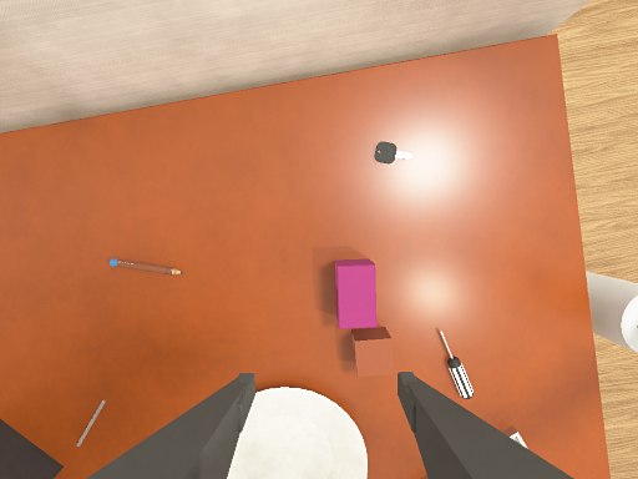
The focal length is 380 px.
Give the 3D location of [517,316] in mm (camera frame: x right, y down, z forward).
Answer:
(267, 103, 507)

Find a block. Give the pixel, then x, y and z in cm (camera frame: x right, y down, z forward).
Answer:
(355, 293), at (4.4, 6.4, 44.8)

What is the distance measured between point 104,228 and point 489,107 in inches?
20.71

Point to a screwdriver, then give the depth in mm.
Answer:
[459, 374], 496 mm

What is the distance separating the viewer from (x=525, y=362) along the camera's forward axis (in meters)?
0.512

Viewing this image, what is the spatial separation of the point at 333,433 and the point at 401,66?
0.491 metres

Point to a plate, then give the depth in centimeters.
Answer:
[298, 439], 51.6 centimeters

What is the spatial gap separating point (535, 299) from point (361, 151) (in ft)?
1.001

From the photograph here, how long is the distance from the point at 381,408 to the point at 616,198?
1.145 metres

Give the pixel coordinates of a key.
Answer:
[389, 152]

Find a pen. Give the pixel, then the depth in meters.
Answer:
(143, 267), 0.491 meters

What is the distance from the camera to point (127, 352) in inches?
20.07

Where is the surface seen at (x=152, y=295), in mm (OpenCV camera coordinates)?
(-222, 74, 504)

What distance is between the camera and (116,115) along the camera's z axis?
486 millimetres

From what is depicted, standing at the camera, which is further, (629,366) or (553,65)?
(629,366)

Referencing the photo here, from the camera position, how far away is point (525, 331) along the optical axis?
0.509 m

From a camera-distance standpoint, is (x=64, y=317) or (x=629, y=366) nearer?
(x=64, y=317)

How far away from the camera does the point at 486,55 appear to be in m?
0.481

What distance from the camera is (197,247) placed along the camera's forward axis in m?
0.499

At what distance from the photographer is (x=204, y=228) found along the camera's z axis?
19.58 inches

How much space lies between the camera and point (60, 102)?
46.0 centimetres
